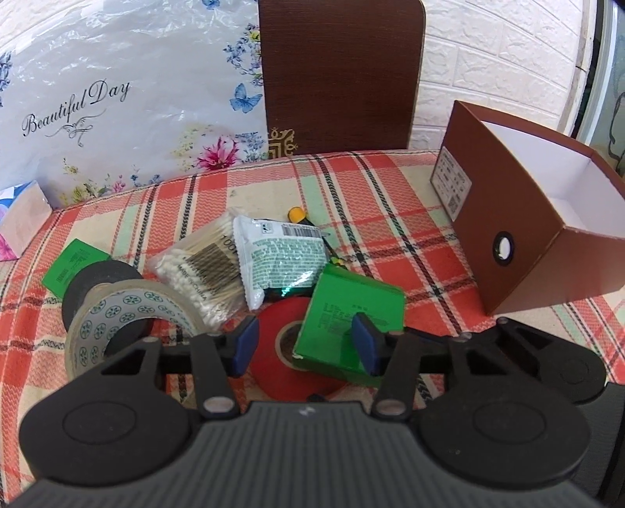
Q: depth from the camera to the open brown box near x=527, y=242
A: Measured from the camera, the open brown box near x=527, y=242 is 0.154 m away.
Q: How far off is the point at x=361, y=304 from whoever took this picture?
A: The camera is separated from the point at x=361, y=304 by 0.170 m.
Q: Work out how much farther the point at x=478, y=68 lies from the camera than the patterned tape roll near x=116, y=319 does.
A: How much farther the point at x=478, y=68 is than the patterned tape roll near x=116, y=319 from the camera: 0.175 m.
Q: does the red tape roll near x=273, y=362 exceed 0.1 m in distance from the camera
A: Yes
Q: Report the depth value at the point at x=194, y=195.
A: The range from the camera to the point at x=194, y=195 is 0.293 m.
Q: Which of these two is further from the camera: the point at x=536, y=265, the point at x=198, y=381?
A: Of the pair the point at x=536, y=265 and the point at x=198, y=381, the one farther out is the point at x=536, y=265.
